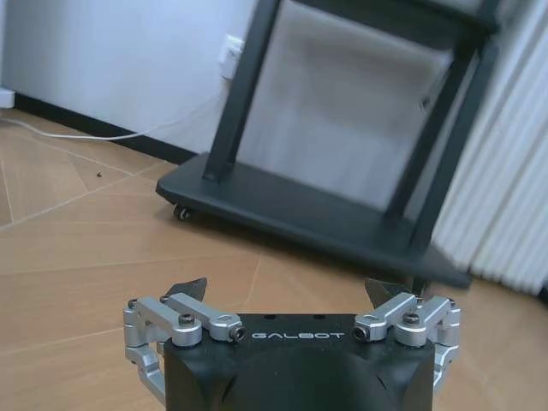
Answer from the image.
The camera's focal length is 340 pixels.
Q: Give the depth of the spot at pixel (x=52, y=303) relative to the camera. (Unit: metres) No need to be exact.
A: 0.40 meters from the camera.
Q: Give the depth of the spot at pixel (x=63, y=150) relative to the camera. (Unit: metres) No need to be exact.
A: 0.90 meters from the camera.
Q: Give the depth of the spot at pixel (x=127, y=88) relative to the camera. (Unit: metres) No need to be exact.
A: 1.06 meters from the camera.
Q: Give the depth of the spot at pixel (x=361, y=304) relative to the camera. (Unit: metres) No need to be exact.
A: 0.63 meters from the camera.
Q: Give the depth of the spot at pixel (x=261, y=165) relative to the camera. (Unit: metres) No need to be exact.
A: 1.09 meters from the camera.
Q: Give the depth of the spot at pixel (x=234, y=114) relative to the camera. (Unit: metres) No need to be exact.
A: 0.75 meters from the camera.
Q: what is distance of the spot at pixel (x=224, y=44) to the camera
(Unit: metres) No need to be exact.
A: About 0.99 meters from the camera.
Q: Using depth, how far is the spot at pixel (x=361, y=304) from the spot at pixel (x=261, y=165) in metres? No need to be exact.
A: Around 0.59 meters, point to point.
